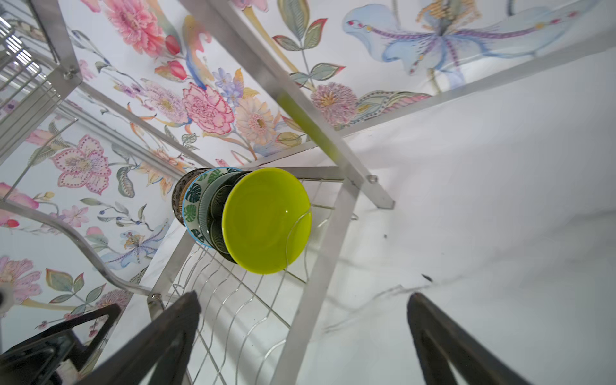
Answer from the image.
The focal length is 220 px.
The gripper's remaining advance to be level with the leaf-print bowl at [195, 190] is 22 cm.
Aligning the TCP with the lime green bowl at [266, 213] requires a shift to the left.
The forward distance from the fingertips along the tool axis to the lime green bowl at [266, 213] is 17 cm.
Horizontally, the leaf-print bowl at [195, 190] is offset from the gripper to the left.
